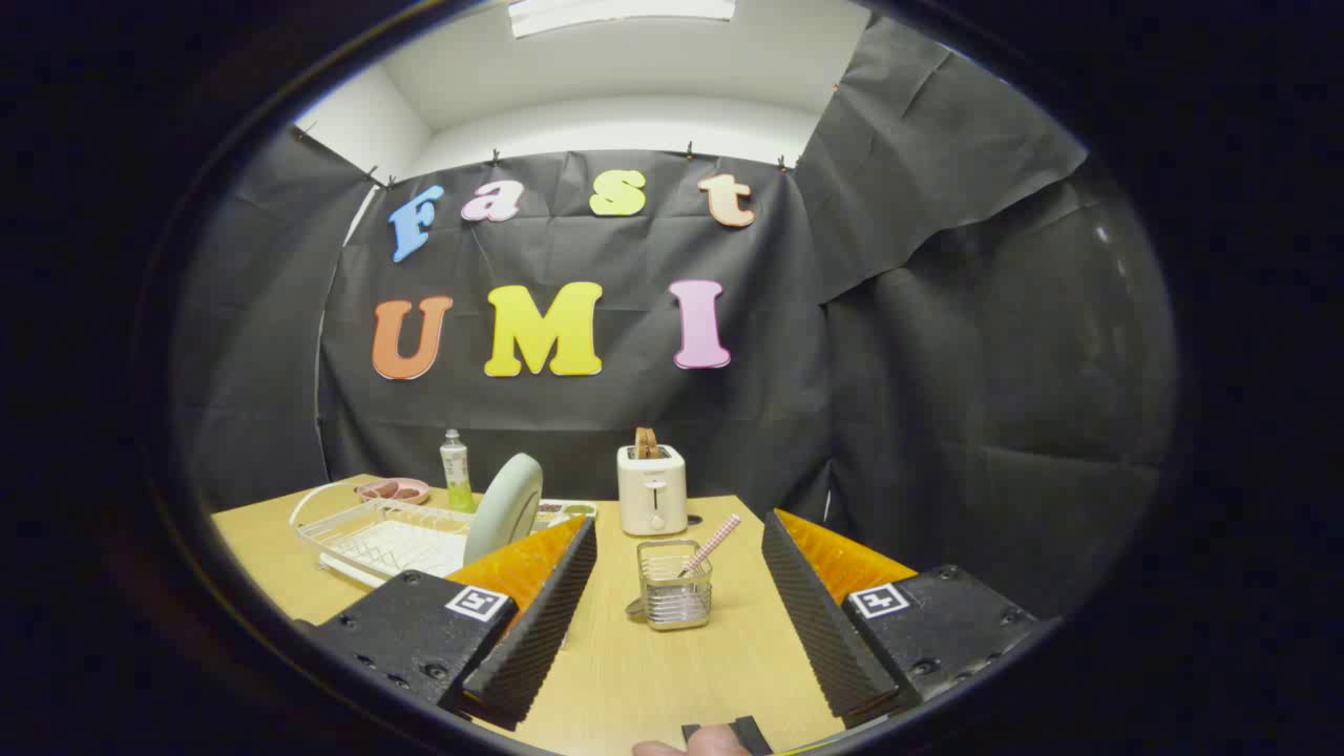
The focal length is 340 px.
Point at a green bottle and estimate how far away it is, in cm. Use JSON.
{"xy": [456, 471], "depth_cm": 58.5}
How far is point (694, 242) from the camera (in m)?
1.03
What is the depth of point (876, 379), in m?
0.78
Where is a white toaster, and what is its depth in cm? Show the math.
Pixel: (651, 489)
Opposite edges: (619, 491), (685, 488)
Span in the image = sqrt((685 - 619)**2 + (491 - 488)**2) = 66 px
Physical span ~ 11.8 cm
Distance = focal length * physical span / span in the image = 340 * 11.8 / 66 = 60.8 cm
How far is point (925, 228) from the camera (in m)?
0.50
